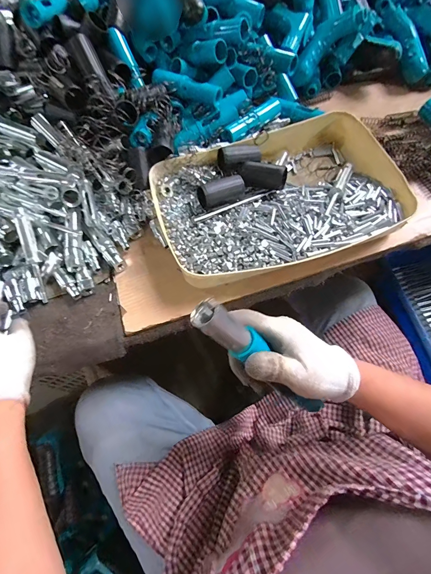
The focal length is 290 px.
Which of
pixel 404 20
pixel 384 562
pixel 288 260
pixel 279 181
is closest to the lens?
pixel 384 562

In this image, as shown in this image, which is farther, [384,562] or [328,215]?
[328,215]

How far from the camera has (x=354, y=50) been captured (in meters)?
0.514

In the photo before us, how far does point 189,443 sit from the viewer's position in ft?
1.421

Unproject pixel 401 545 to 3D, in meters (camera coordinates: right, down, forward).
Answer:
(0.121, 0.169, 0.186)

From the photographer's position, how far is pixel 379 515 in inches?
8.10

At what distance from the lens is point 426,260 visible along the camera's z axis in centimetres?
72.6

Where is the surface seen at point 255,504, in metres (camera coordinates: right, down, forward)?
(0.039, 0.213, 0.279)

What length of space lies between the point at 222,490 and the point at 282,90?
666 mm

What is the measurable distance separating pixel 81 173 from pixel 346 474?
49.0 cm

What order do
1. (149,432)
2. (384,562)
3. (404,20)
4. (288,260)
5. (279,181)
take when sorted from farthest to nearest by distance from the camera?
(404,20) > (149,432) > (279,181) > (288,260) > (384,562)

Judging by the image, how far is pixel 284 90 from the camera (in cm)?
53.0

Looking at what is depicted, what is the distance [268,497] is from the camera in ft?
0.915

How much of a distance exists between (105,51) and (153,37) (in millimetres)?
86

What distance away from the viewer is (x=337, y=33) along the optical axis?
1.610ft

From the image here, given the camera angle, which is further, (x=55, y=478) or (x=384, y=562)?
(x=55, y=478)

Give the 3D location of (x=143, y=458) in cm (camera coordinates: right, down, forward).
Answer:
(-10.7, 25.5, 42.3)

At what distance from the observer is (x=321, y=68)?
547 millimetres

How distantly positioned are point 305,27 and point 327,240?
0.405 m

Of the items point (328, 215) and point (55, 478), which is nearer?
point (328, 215)

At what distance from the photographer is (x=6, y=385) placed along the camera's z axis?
29.1cm

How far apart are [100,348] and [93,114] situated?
334 mm

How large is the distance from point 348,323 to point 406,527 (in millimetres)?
339
